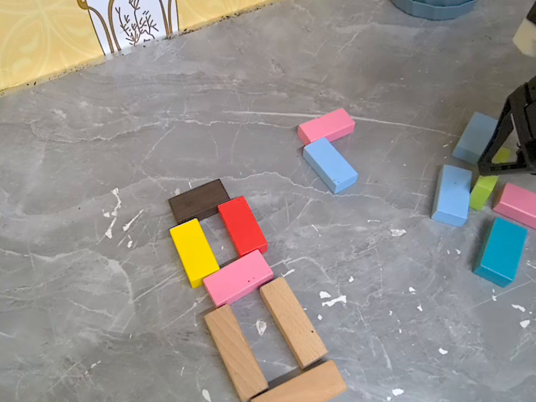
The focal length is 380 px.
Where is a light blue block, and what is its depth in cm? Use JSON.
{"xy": [327, 160], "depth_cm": 41.3}
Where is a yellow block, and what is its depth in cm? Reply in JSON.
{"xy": [194, 251], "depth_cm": 36.6}
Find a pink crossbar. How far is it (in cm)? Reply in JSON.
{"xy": [527, 208], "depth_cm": 37.0}
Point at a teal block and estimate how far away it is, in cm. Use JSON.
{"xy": [501, 253], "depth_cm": 34.9}
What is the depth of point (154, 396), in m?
0.32
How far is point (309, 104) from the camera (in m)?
0.48
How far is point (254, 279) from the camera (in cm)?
34.7
